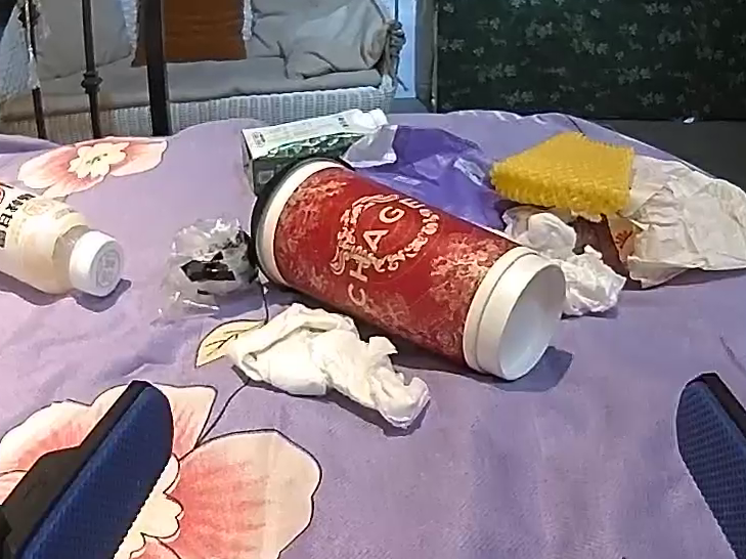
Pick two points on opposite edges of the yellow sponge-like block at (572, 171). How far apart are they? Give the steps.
Physical span ≈ 8.7 cm
Edge pixels: (504, 159), (630, 182)
Span in the image = √((630 - 504)² + (182 - 159)²) = 128 px
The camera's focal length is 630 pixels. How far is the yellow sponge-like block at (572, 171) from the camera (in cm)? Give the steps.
Distance from the camera = focal length × physical span / span in the image = 630 × 8.7 / 128 = 42.8 cm
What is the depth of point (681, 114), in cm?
271.3
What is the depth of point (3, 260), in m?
0.337
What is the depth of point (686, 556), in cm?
18.9
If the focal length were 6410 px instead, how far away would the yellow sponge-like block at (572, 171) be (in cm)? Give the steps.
Distance from the camera = focal length × physical span / span in the image = 6410 × 8.7 / 128 = 435.7 cm
